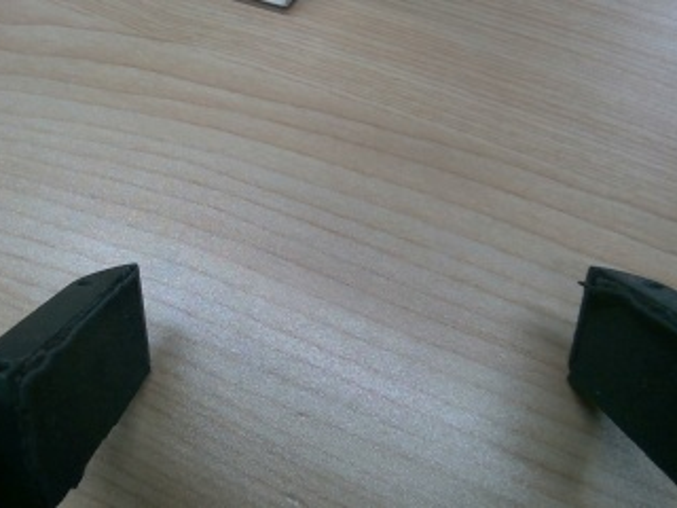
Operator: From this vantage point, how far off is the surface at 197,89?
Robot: 13.4 centimeters
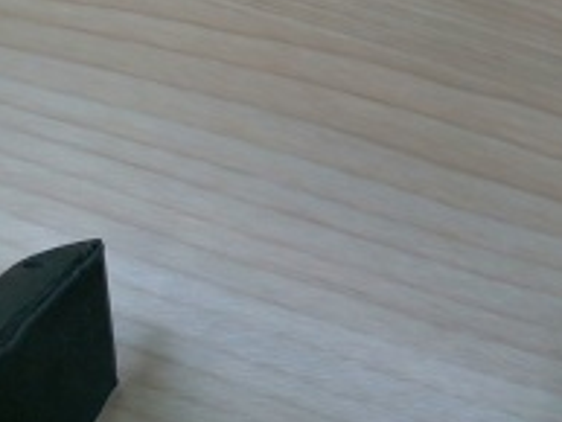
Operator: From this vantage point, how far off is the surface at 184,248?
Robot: 11.6 centimeters
